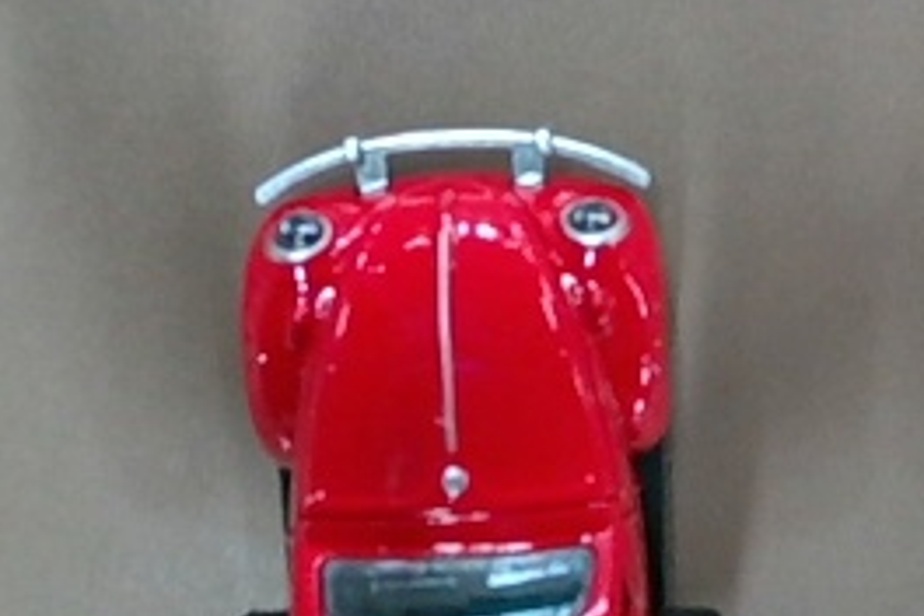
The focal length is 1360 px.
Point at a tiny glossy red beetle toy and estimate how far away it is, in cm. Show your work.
Pixel: (453, 323)
Edge pixels: (292, 563), (652, 563)
Span in pixels = 652 - 292 = 360 px
Physical span ≈ 3.6 cm
Depth = focal length × physical span / span in pixels = 1360 × 3.6 / 360 = 13.6 cm
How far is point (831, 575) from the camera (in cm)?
16.5
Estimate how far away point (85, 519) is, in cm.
16.2
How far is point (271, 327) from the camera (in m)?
0.14
